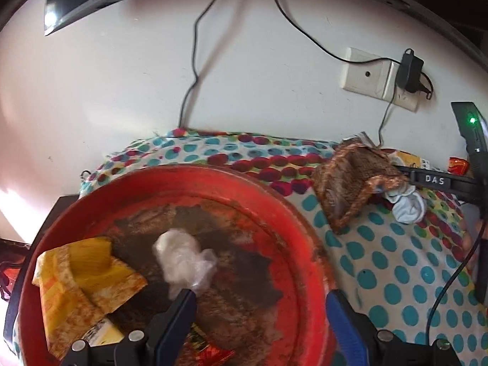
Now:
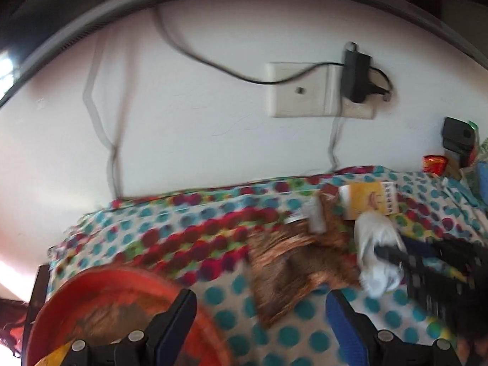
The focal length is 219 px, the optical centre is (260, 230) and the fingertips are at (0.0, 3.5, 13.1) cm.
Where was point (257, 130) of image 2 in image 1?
[328, 96]
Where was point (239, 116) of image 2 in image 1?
[317, 80]
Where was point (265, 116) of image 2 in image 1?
[337, 86]
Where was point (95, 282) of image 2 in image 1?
[153, 182]
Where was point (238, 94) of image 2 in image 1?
[320, 63]
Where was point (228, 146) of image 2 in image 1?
[301, 103]
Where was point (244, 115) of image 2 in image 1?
[321, 81]
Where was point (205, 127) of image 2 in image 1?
[287, 82]
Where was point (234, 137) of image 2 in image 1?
[308, 97]
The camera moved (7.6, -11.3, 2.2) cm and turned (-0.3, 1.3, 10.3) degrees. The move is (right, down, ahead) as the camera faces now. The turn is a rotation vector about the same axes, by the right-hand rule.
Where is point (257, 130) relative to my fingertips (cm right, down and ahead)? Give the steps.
Same point in image 1: (328, 96)
Lens distortion: too large to triangulate
Depth: about 31.5 cm
Right of the camera: about -0.5 cm
Down from the camera: about -15.6 cm
From the fingertips = (right, down, depth) - fingertips = (-0.5, -15.6, 31.5) - (0.0, 3.5, 13.1) = (-0.5, -19.1, 18.4) cm
Would closing now pinch that exact spot? no
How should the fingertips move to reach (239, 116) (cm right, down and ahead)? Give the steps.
Same point in image 1: (317, 80)
Lens distortion: too large to triangulate
Depth: about 29.3 cm
Right of the camera: about -3.1 cm
Down from the camera: about -17.1 cm
From the fingertips = (right, down, depth) - fingertips = (-3.1, -17.1, 29.3) - (0.0, 3.5, 13.1) = (-3.1, -20.6, 16.2) cm
Would closing now pinch that exact spot? no
